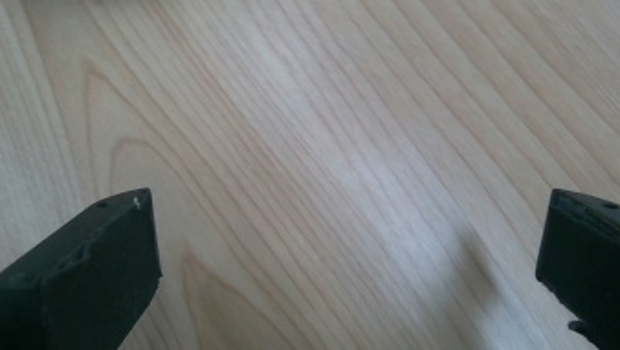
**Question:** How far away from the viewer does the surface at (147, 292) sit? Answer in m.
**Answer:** 0.082 meters

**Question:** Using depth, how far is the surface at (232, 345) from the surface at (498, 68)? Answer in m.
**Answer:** 0.120 meters

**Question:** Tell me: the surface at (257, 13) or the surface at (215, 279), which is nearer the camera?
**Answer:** the surface at (215, 279)

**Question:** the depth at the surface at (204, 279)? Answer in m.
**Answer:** 0.113 meters

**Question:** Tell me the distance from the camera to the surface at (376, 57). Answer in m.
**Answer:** 0.134 meters

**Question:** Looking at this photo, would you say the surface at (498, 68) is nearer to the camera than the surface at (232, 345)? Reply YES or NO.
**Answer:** NO

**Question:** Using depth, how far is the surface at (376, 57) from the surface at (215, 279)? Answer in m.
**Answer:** 0.088 meters

